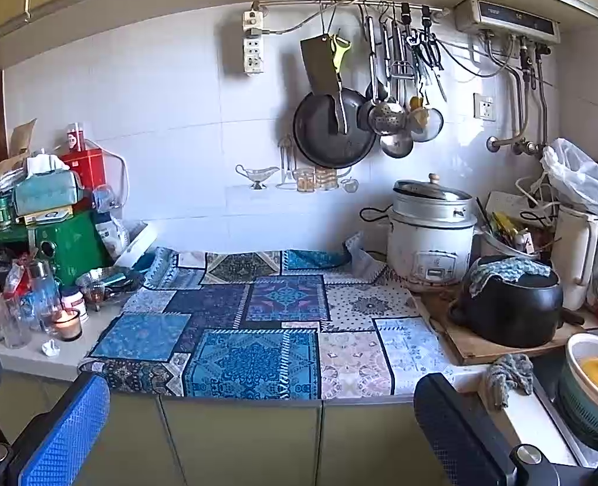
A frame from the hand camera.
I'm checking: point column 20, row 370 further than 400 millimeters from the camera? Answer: yes
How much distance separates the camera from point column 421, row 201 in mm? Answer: around 841 millimeters
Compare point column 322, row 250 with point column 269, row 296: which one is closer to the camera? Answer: point column 269, row 296
